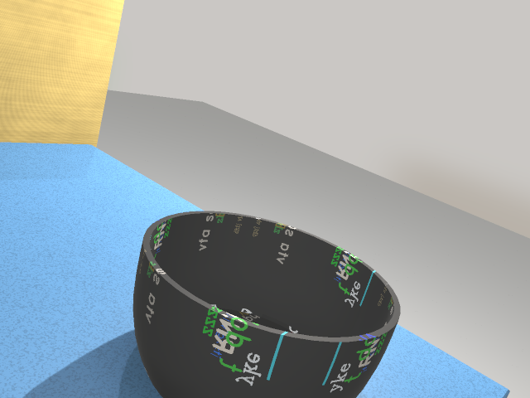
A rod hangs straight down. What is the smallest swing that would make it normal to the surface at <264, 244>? about 88 degrees
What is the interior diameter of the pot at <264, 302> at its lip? about 19.0 cm
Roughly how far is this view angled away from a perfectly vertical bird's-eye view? about 74 degrees
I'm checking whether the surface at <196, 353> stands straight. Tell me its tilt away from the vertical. about 5 degrees
